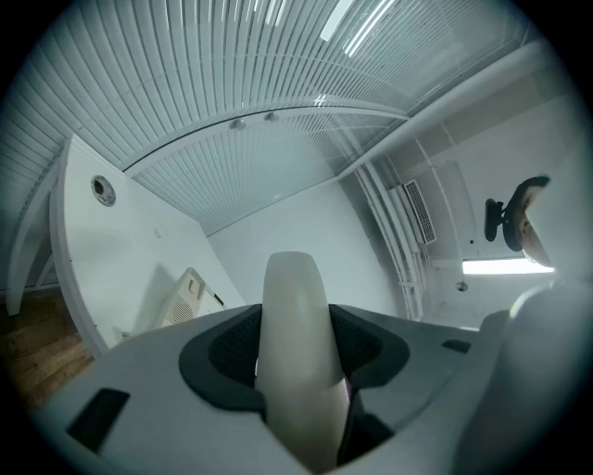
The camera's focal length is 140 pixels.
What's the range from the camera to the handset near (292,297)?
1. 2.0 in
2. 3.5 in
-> 2
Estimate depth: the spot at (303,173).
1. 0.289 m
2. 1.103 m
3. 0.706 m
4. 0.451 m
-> 2
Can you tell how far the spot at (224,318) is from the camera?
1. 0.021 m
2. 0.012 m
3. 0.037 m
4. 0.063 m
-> 4
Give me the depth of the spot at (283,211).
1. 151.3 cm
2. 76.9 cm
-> 1
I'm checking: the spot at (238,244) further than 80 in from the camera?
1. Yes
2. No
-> 2
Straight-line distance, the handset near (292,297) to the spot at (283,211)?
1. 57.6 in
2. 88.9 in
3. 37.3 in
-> 1
